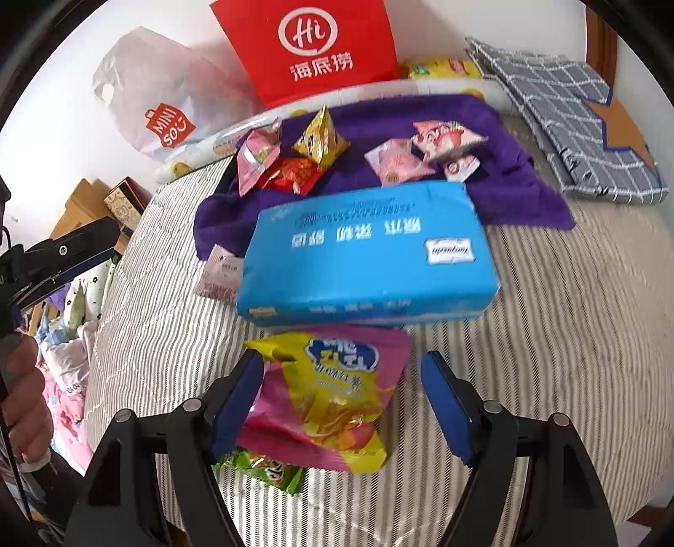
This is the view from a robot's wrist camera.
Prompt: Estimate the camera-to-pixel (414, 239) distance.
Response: 13.7 cm.

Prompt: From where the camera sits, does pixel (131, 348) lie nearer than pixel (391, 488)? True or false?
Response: False.

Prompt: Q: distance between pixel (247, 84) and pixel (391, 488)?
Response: 58.2 cm.

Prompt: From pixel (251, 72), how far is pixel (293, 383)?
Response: 43.6 cm.

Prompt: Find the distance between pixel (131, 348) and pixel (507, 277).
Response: 41.2 cm.

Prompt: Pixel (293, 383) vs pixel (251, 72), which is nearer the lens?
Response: Pixel (293, 383).

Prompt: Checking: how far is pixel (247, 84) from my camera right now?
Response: 34.4 cm.

